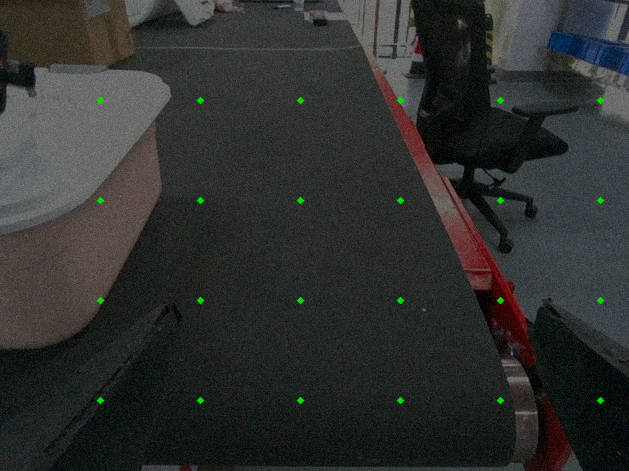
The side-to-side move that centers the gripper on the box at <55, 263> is 201 millimetres left.
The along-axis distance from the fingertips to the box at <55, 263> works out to 183 millimetres.
